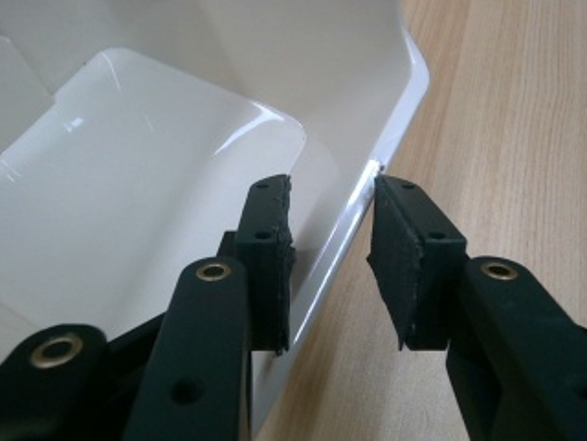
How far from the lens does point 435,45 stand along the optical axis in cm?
21.2

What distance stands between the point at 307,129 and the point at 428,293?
0.402 ft

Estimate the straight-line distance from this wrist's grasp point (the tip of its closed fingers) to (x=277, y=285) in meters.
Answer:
0.04

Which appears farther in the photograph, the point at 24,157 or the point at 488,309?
the point at 24,157

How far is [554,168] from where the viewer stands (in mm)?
175

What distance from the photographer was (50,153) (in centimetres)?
18.4

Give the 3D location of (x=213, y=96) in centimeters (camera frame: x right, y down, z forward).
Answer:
(-3.9, -6.1, 19.8)

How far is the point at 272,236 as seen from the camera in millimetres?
80

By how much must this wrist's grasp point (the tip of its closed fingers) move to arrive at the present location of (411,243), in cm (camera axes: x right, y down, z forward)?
(1.1, 0.3, -3.0)

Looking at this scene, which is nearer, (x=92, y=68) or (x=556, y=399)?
(x=556, y=399)

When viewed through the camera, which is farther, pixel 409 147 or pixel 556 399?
pixel 409 147

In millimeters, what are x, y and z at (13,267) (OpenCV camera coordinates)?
(-111, 19, 161)

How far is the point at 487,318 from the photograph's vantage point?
6.3cm

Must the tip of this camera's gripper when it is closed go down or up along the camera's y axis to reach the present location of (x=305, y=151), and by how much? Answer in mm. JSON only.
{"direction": "up", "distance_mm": 33}

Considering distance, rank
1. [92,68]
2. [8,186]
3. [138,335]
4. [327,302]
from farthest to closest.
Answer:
[92,68]
[8,186]
[327,302]
[138,335]

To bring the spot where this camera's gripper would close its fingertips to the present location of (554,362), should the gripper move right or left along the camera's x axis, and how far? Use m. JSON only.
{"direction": "right", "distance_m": 0.023}

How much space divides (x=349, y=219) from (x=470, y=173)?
0.10m

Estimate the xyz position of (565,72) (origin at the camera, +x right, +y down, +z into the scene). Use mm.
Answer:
(142, -77, 201)

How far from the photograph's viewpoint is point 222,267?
76 mm

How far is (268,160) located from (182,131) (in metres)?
0.04

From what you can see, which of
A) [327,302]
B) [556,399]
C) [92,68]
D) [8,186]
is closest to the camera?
[556,399]

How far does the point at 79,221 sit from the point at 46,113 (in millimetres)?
65

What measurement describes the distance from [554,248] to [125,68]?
0.22 m

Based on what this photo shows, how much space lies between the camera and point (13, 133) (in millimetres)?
186

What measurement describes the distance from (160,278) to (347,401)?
8.3 cm

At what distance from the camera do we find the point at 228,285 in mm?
71

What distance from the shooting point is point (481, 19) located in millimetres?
221
